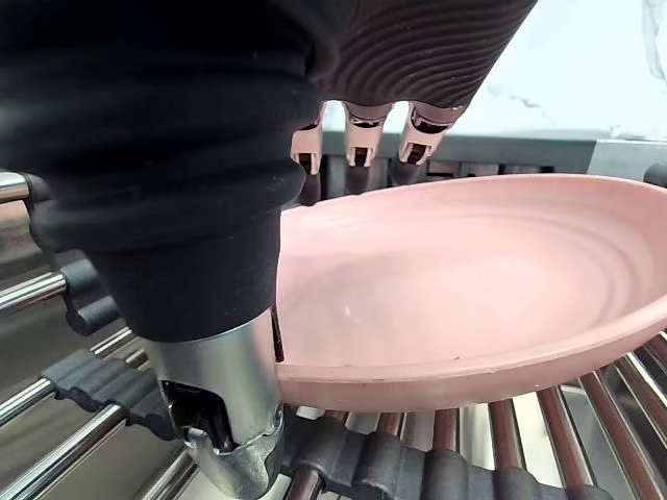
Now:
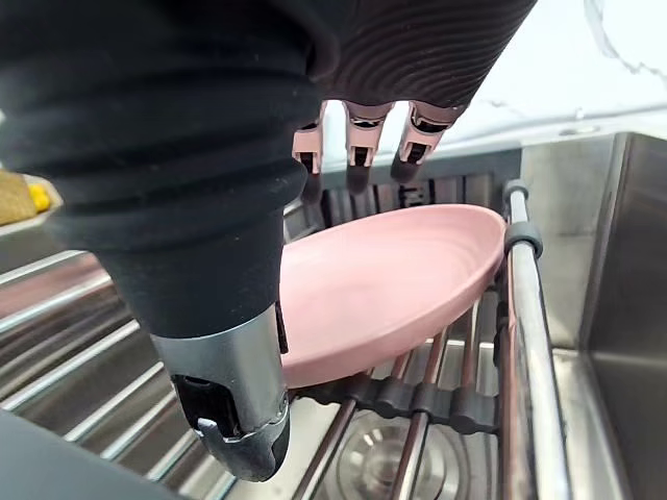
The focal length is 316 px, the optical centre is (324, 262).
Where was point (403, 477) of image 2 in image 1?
out of view
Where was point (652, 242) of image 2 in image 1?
out of view
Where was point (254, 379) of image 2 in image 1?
on the gripper
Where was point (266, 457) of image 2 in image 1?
on the gripper
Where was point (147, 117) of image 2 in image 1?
on the gripper
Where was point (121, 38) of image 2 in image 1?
on the gripper
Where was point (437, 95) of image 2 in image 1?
on the gripper
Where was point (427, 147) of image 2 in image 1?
on the gripper
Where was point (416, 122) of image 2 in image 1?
on the gripper
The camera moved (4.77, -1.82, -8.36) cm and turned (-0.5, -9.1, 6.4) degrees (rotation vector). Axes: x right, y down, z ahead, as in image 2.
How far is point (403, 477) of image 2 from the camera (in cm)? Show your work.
Match in image 1: out of view, so can't triangulate
Depth by eye ≈ 10.4 cm
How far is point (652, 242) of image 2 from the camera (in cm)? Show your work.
Match in image 1: out of view, so can't triangulate
Depth by eye ≈ 20.5 cm
